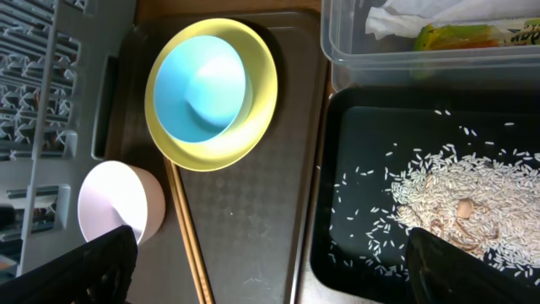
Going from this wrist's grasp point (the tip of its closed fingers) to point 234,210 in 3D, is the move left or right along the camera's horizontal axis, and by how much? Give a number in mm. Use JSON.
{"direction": "left", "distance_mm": 40}

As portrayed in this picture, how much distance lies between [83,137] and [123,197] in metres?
0.10

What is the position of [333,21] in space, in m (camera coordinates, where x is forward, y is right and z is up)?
(0.203, 0.049, 0.096)

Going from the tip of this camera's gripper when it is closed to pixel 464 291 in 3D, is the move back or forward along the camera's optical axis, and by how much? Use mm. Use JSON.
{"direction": "back", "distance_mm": 32}

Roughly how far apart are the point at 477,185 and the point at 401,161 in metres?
0.07

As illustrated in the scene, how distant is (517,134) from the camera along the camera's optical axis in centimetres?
23.6

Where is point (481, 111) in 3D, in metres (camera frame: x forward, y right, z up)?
(0.245, 0.193, 0.036)

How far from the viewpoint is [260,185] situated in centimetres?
32.0

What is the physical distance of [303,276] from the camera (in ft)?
0.97

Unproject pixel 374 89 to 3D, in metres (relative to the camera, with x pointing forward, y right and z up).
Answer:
(0.249, 0.097, 0.055)

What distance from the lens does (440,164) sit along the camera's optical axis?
255mm

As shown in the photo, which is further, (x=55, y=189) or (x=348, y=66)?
(x=55, y=189)

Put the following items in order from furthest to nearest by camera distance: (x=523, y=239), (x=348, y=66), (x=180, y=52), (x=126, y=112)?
(x=126, y=112)
(x=180, y=52)
(x=523, y=239)
(x=348, y=66)

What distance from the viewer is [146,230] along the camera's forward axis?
0.33 m

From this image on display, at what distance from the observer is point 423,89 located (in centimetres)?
24.3

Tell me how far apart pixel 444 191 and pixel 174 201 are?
0.31 metres

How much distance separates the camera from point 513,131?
23.7 cm

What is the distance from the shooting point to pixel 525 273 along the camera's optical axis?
230 mm

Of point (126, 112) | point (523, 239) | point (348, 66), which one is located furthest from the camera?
point (126, 112)

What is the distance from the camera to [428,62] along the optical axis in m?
0.18

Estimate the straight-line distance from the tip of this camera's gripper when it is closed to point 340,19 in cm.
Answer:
18.6

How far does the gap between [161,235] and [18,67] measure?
1.265 ft

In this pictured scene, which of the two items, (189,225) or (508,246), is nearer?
(508,246)

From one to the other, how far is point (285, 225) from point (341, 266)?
2.78 inches

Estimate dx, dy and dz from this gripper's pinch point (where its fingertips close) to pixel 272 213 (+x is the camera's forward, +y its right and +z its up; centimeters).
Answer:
(21.8, 0.6, -3.6)

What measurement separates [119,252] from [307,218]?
0.755ft

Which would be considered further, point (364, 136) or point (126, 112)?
point (126, 112)
